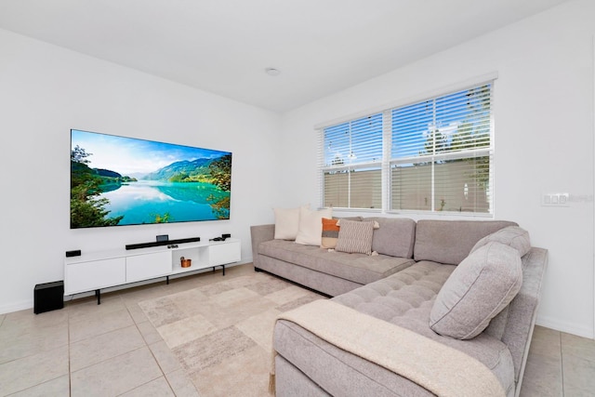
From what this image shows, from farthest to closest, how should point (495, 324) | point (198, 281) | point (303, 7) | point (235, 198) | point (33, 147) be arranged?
point (235, 198)
point (198, 281)
point (33, 147)
point (303, 7)
point (495, 324)

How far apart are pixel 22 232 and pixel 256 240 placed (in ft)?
7.97

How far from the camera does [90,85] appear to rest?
9.48ft

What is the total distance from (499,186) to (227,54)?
3.08 m

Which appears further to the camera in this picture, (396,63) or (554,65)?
(396,63)

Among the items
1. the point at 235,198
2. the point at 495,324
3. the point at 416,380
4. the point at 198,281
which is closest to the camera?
the point at 416,380

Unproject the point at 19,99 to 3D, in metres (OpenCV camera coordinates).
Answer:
(-2.70, -0.96, 2.51)

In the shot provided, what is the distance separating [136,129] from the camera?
3.20m

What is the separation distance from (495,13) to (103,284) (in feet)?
14.4

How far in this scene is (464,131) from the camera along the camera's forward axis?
106 inches

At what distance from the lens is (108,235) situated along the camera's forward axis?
118 inches

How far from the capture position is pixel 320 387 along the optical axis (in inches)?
41.6

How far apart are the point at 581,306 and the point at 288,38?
3440 mm

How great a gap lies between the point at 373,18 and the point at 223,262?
324cm

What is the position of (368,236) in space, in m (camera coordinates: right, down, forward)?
(0.81, 0.43, 2.93)

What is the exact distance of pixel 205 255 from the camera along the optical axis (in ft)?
11.4

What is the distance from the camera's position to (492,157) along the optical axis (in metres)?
2.51

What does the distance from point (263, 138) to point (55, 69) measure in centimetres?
270

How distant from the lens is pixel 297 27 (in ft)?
7.88

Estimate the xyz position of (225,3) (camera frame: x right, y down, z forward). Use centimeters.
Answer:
(-58, -158, 210)

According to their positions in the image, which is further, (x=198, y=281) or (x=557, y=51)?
(x=198, y=281)

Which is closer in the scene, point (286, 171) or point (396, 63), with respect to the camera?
point (396, 63)

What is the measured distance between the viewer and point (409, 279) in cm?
197
